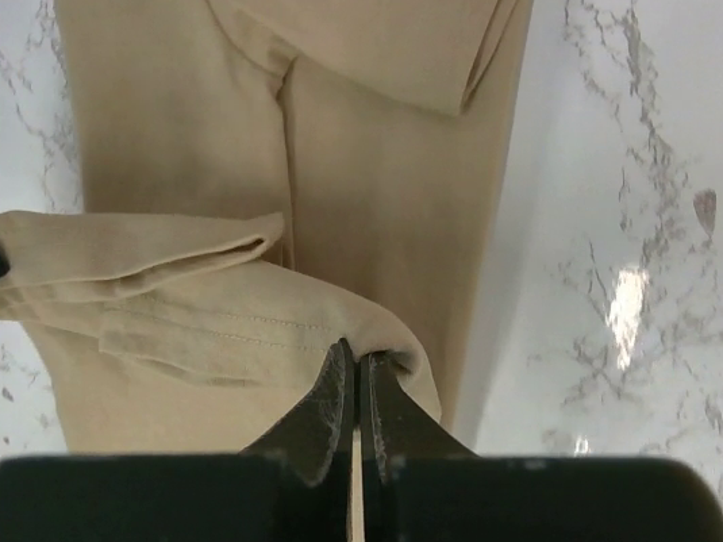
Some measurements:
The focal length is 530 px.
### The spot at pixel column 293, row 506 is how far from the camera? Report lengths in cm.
About 4.2 centimetres.

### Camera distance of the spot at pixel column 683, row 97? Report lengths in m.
About 0.180 metres.

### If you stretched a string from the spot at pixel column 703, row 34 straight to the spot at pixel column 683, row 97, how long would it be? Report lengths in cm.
About 2.0 centimetres.

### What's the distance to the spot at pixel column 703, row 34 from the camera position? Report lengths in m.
About 0.175 metres.

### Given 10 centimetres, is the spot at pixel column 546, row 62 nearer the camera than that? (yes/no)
No.

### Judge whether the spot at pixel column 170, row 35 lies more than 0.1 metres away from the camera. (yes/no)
Yes.

